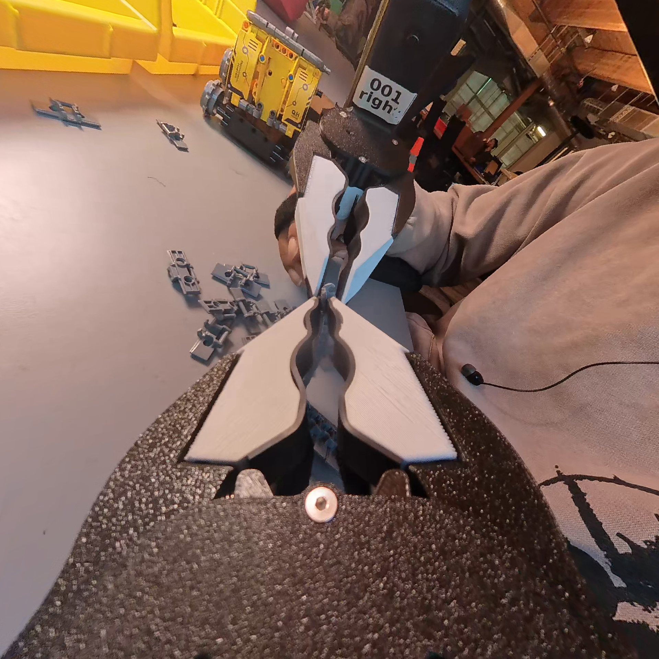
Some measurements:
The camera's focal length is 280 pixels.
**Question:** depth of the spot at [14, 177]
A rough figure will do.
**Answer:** 17 centimetres

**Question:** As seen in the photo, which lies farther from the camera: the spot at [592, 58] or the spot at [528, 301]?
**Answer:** the spot at [592, 58]

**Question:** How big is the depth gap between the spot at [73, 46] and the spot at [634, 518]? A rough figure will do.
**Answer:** 6 centimetres

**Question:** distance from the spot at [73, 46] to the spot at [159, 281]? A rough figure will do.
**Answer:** 20 centimetres

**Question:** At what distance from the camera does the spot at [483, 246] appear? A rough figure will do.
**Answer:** 37 centimetres

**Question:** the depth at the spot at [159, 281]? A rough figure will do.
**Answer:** 18 centimetres

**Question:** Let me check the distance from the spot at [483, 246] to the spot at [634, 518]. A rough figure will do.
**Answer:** 30 centimetres

